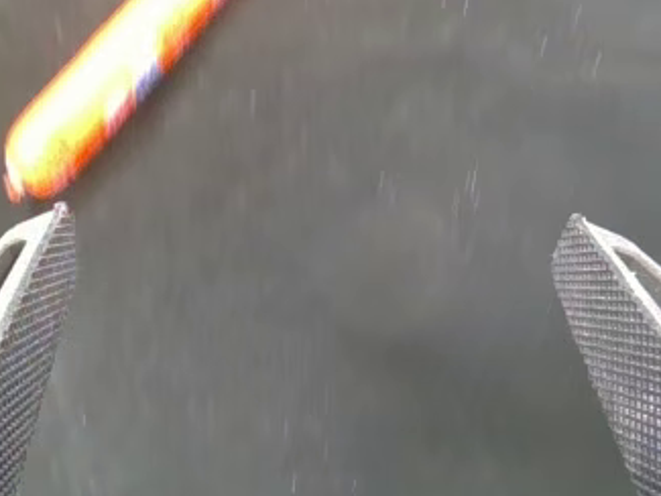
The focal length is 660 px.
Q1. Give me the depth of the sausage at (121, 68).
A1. 29.4 centimetres

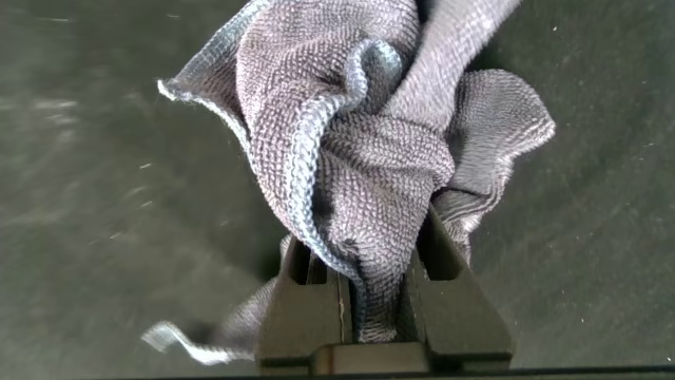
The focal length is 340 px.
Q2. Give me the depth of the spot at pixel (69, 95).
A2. 12.2 centimetres

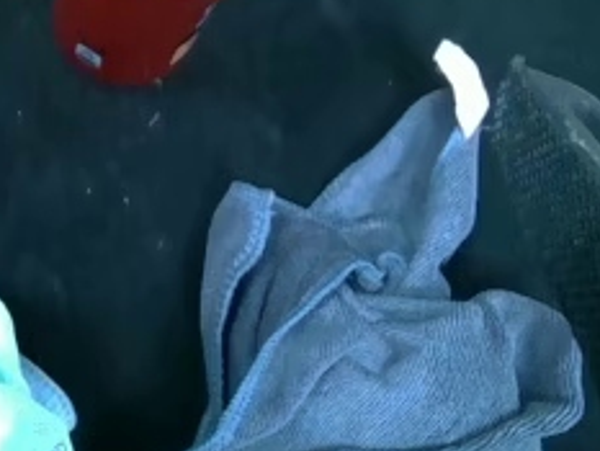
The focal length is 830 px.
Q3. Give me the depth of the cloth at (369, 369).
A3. 27.8 centimetres

